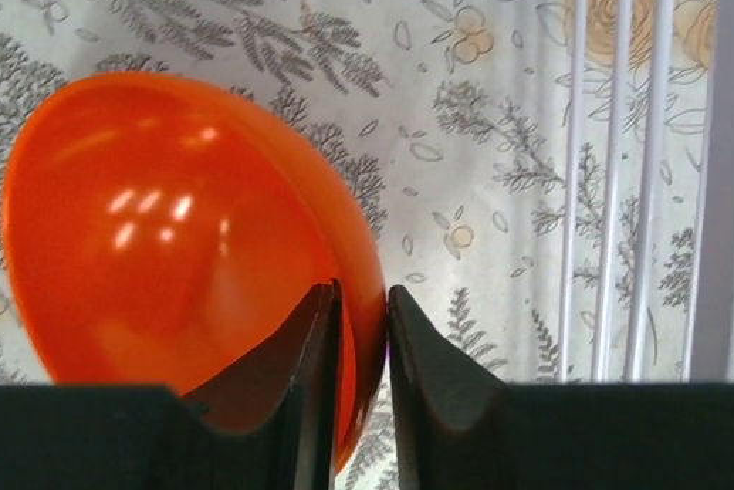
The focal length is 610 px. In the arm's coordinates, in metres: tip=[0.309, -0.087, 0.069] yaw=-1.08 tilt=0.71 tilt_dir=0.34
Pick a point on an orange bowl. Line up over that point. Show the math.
Orange bowl: at (181, 218)
Where the gripper would land: (361, 290)
Offset right in the picture: about -0.049 m
Offset up in the picture: about 0.013 m
Picture right, in the arm's axes = (cos(yaw), sin(yaw)) = (cos(-1.08), sin(-1.08)) = (0.471, -0.882)
Picture up, in the arm's axes = (-sin(yaw), cos(yaw)) = (0.882, 0.471)
Move = offset right * picture right + offset up * picture up = -0.049 * (0.471, -0.882) + 0.013 * (0.882, 0.471) = (-0.012, 0.049) m
New position = tip + move = (0.309, -0.087) + (-0.012, 0.049) = (0.297, -0.038) m
Length of the move = sqrt((-0.012)^2 + 0.049^2) = 0.050 m
Already lined up (within 0.02 m)? 0.050 >= 0.02, so no
